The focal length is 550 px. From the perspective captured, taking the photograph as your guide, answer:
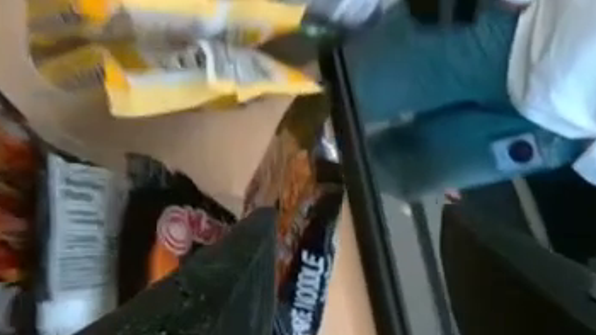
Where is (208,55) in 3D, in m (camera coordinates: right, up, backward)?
(-0.044, 0.055, -0.267)

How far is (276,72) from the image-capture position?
30.2cm

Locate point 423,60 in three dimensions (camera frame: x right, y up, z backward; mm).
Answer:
(221, 190, -964)

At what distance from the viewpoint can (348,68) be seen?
491 millimetres

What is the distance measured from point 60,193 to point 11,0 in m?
0.19

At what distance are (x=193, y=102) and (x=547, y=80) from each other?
27.72 inches

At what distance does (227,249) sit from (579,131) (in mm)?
897

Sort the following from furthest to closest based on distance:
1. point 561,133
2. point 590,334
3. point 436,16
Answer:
point 561,133 → point 436,16 → point 590,334

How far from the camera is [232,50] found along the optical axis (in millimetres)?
298

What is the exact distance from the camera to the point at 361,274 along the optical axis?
1.469ft

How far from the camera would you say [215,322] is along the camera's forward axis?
0.06 m

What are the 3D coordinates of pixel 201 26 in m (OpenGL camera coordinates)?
(-0.048, 0.071, -0.271)

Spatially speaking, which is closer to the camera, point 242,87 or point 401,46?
point 242,87

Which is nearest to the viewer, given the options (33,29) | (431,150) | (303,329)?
(303,329)

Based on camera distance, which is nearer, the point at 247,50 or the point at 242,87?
the point at 242,87

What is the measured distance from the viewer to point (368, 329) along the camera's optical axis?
0.43 metres

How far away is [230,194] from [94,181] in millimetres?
170

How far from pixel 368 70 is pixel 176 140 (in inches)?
28.74

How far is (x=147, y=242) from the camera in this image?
0.805 ft

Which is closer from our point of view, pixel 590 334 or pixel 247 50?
pixel 590 334

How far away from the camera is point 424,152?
3.732ft

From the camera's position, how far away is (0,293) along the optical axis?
0.20 m

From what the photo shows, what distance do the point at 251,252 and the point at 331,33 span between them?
0.36 meters
